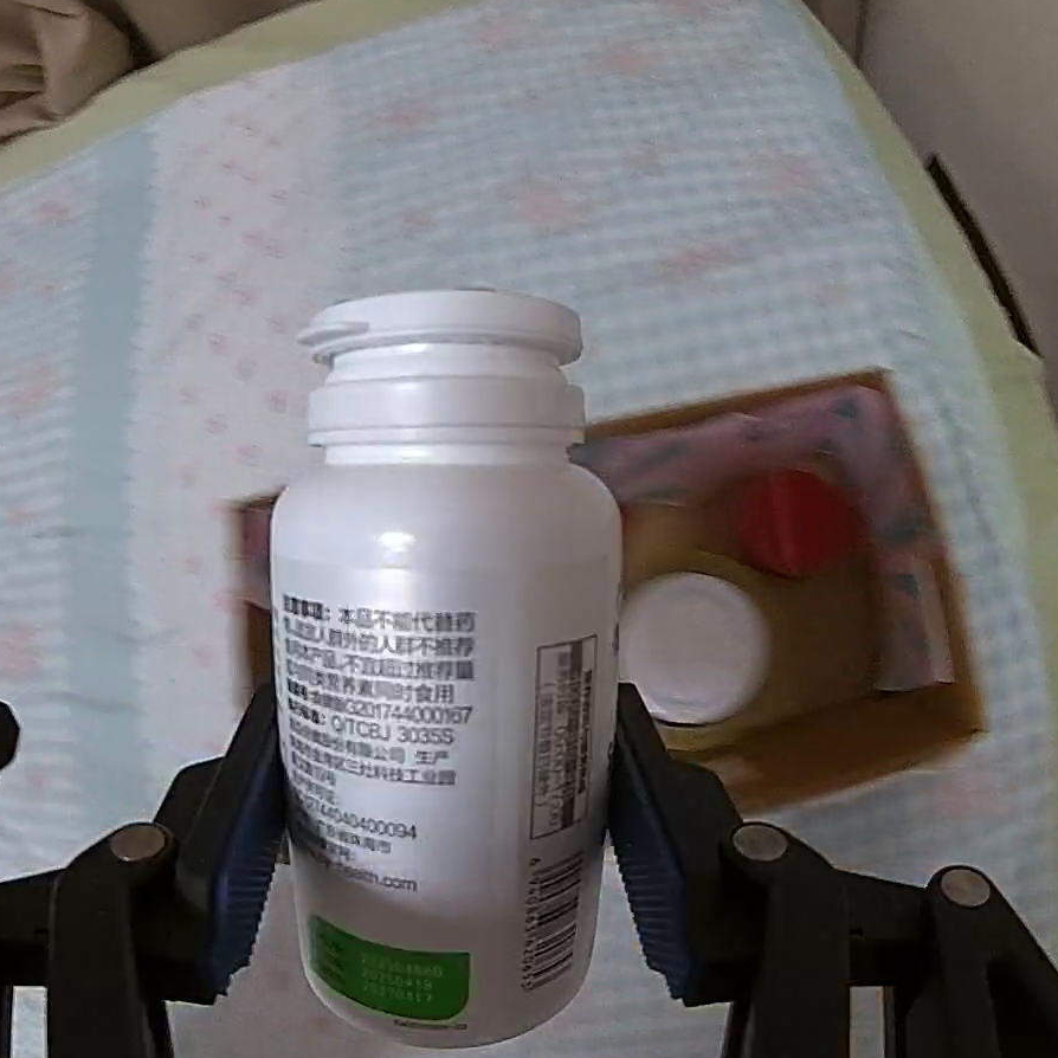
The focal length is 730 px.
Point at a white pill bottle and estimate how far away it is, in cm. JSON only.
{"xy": [443, 567], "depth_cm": 7.9}
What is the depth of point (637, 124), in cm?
42.6
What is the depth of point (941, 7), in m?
0.412
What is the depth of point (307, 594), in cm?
8.8
